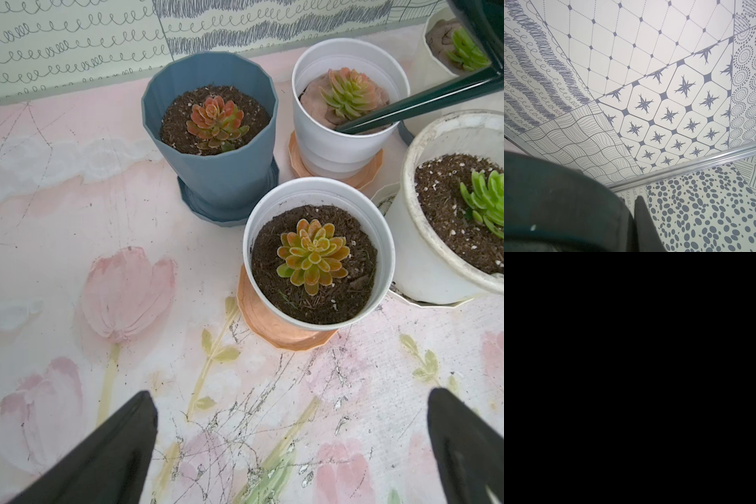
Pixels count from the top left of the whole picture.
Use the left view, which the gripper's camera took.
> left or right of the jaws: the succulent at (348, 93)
The succulent at (348, 93)? right.
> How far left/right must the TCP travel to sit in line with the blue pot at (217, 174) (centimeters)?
7.4 cm left or so.
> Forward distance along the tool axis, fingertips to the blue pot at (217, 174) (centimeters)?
Still 22.0 cm.
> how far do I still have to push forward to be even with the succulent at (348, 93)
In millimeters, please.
281 mm or so.
